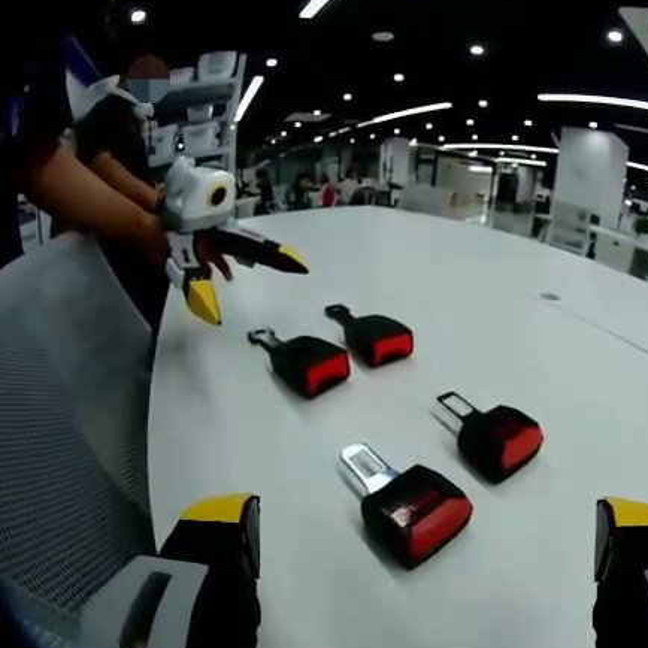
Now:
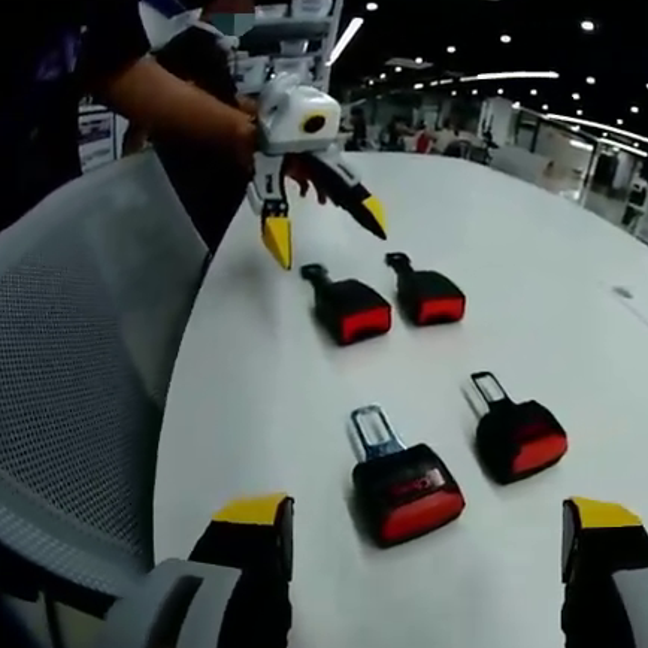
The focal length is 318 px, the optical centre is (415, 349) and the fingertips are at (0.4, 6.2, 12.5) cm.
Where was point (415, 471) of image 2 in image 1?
[419, 489]
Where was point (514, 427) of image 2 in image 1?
[491, 432]
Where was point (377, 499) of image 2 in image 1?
[391, 522]
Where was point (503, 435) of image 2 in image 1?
[484, 441]
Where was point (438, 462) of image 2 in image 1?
[437, 476]
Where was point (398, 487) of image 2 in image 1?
[409, 507]
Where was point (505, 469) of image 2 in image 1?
[496, 469]
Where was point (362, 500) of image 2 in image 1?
[375, 529]
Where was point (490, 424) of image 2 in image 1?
[468, 436]
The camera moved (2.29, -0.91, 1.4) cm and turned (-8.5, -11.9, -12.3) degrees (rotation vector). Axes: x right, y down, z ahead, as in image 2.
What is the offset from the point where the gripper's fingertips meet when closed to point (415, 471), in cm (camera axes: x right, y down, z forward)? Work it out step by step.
Same point in image 1: (419, 489)
Lens distortion: small
Without the rotation = (419, 489) rotated by (8.5, 11.9, 12.3) degrees = (460, 442)
Disparity in x = 460 - 415 = 45 px
Pixels from centre = 460 - 415 = 45 px
Depth = (focal length * move right - pixels from centre * move ahead) / disparity = (318 * 2.29 - 45 * 1.4) / 45 = (728.22 - 63) / 45 = 665.22 / 45 = 14.8 cm
Right of the camera ~ 0.0 cm
Down from the camera ~ 6.0 cm
Offset = (right, down, depth) - fingertips = (0.0, 6.0, 14.8) - (0.4, 6.2, 12.5) = (-0.4, -0.2, 2.3) cm
If I closed now, would that point be between the fingertips? no
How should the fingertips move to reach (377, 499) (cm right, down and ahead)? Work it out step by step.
Same point in image 1: (391, 522)
Lens distortion: noticeable, but triangulation still works here
Without the rotation = (391, 522) rotated by (8.5, 11.9, 12.3) degrees = (427, 463)
Disparity in x = 427 - 377 = 50 px
Pixels from centre = 427 - 415 = 12 px
Depth = (focal length * move right - pixels from centre * move ahead) / disparity = (318 * 2.29 - 12 * 1.4) / 50 = (728.22 - 16.8) / 50 = 711.42 / 50 = 14.2 cm
Right of the camera ~ -1.9 cm
Down from the camera ~ 7.3 cm
Offset = (right, down, depth) - fingertips = (-1.9, 7.3, 14.2) - (0.4, 6.2, 12.5) = (-2.3, 1.1, 1.7) cm
If I closed now, would that point be between the fingertips? no
